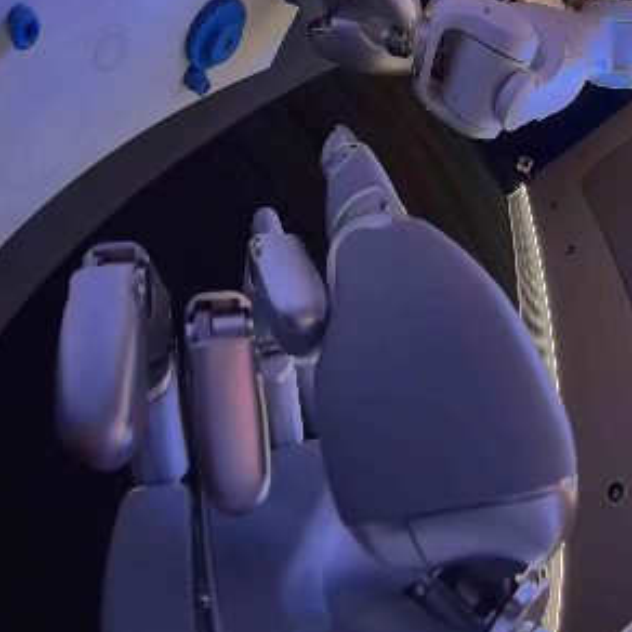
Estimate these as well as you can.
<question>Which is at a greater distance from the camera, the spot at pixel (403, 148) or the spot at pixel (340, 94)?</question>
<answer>The spot at pixel (403, 148), by depth.</answer>
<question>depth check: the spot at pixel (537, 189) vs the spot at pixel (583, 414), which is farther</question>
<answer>My answer is the spot at pixel (537, 189).</answer>
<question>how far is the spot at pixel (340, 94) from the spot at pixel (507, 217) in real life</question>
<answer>Best guess: 2.12 m.</answer>
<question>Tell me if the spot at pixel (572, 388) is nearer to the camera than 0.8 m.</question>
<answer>no</answer>
